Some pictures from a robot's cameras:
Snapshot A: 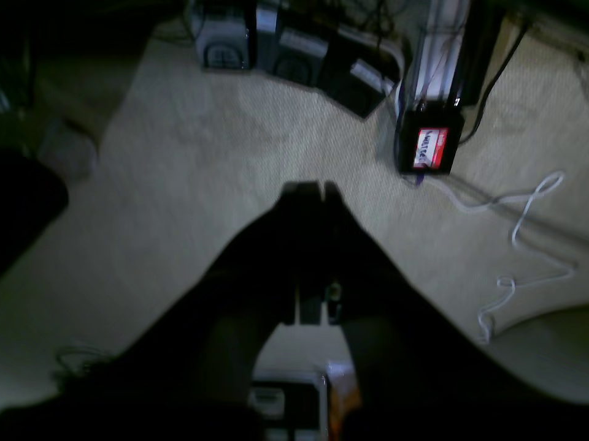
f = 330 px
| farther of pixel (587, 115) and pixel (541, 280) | pixel (541, 280) |
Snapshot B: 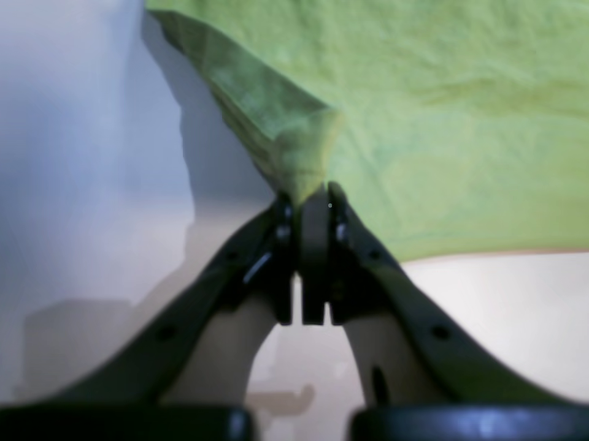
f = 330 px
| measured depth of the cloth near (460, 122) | 20.3 cm |
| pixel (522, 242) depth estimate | 20.6 cm |
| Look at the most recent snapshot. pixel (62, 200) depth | 17.8 cm |
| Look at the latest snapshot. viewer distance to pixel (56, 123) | 17.8 cm |
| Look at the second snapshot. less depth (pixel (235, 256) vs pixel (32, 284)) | pixel (235, 256) |
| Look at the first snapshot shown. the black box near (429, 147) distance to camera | 61.8 cm |
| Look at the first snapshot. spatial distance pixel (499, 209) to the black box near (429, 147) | 31.3 cm |
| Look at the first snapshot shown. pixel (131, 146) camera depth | 71.3 cm |
